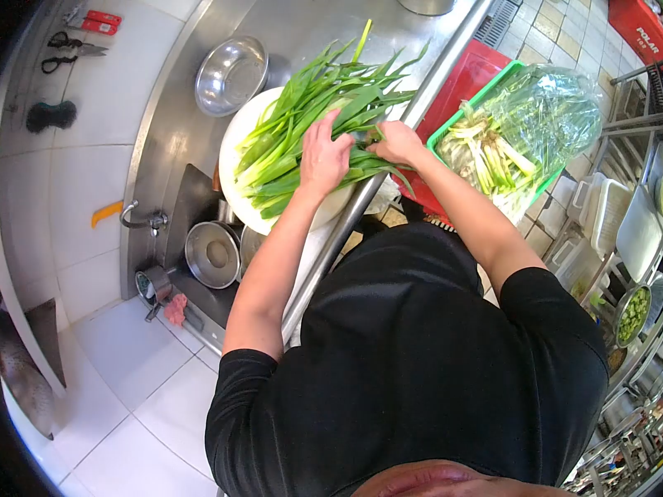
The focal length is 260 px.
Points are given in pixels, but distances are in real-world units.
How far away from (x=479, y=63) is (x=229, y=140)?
0.85 metres

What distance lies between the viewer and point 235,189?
597 millimetres

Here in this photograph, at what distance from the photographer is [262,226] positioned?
2.018ft

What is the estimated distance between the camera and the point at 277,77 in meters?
0.62

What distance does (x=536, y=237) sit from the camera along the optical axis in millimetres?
1149

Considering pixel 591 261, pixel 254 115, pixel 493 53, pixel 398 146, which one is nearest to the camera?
pixel 398 146

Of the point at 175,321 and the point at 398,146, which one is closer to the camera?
the point at 398,146

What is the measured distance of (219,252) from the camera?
3.399 ft

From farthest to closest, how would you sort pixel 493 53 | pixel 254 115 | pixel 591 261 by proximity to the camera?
pixel 591 261
pixel 493 53
pixel 254 115

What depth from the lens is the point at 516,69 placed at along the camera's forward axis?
482mm

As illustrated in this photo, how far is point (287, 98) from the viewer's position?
0.48m

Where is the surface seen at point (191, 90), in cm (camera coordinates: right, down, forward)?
(-46.5, -48.8, 61.1)

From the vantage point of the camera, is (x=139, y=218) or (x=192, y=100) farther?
(x=139, y=218)

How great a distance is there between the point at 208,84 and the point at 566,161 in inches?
42.63

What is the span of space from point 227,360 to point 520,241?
1.503ft

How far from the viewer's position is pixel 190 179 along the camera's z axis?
3.032 ft

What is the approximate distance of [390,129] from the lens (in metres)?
0.44

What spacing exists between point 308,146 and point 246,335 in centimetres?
33.2

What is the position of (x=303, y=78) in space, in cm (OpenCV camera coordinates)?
(-7.0, -36.2, 46.0)

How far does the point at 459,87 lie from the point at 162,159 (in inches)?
40.78

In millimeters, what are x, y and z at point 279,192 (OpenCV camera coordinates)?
(-115, -122, 545)

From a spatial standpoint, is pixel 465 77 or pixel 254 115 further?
pixel 465 77

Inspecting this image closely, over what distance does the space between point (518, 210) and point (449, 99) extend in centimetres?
43.5
